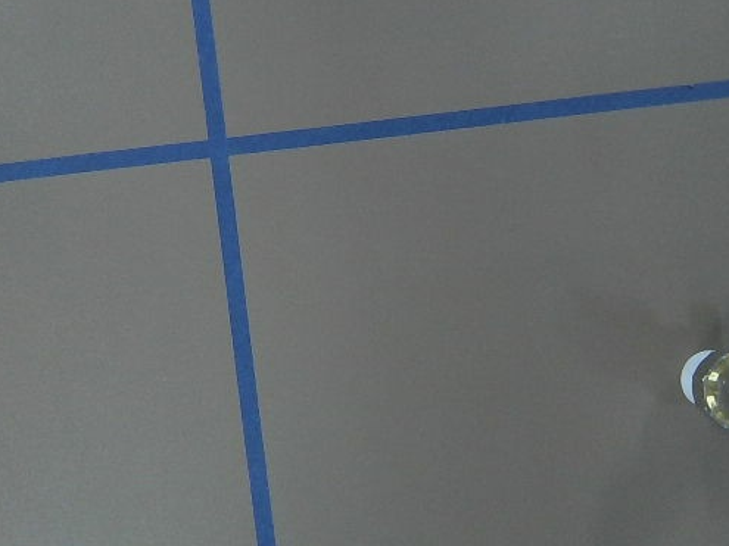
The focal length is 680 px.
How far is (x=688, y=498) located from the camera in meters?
0.394

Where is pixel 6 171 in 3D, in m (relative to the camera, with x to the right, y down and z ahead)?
(-0.198, -0.056, 0.377)

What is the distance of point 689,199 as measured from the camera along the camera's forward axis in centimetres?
38.8

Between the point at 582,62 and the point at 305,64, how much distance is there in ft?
0.513

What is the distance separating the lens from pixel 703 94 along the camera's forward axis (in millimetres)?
386

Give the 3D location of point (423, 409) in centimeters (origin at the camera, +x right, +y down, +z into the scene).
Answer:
(3.3, 7.7, 38.8)

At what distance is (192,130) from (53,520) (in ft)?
0.758

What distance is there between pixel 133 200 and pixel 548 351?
24.8 centimetres

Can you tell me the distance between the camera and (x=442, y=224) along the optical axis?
0.385 meters

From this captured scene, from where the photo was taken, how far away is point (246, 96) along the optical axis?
0.379m

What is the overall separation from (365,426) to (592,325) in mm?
141

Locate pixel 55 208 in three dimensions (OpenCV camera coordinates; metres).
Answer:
(-0.171, -0.036, 0.378)

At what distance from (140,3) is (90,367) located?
20.4 centimetres

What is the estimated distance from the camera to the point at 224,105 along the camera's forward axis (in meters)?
0.379

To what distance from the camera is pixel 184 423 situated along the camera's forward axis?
38.5cm

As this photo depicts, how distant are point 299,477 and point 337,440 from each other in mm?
30

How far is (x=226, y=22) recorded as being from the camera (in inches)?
14.84

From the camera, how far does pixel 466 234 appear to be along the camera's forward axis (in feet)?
1.264
